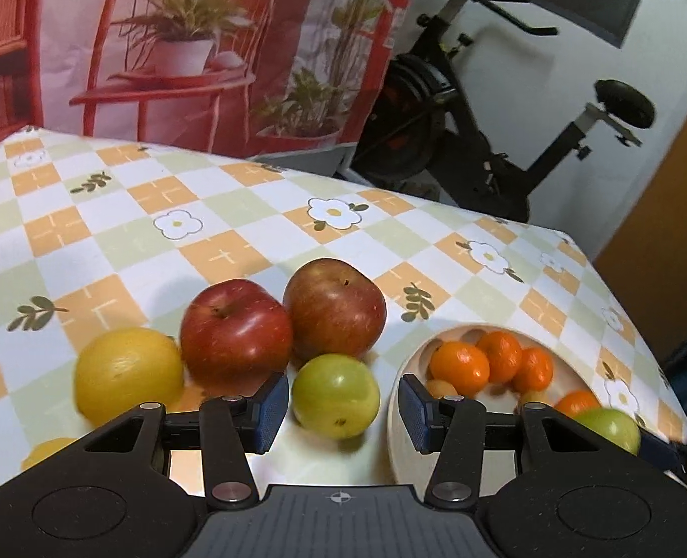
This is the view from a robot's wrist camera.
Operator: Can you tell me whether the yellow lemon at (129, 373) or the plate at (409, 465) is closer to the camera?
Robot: the yellow lemon
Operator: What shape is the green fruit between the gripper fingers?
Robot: Round, like a ball
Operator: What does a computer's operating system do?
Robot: Manages its hardware and programs
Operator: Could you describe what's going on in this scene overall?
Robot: Red, yellow and green fruits sit on a checked, flowered tablecloth, next to a pale plate holding small orange fruits. Black gripper fingers reach in from the bottom edge. Behind the table are a printed backdrop of chairs and potted plants and a black exercise bike.
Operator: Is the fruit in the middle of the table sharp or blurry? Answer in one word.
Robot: Sharp
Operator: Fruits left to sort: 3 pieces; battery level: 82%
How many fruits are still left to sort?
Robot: 3 pieces
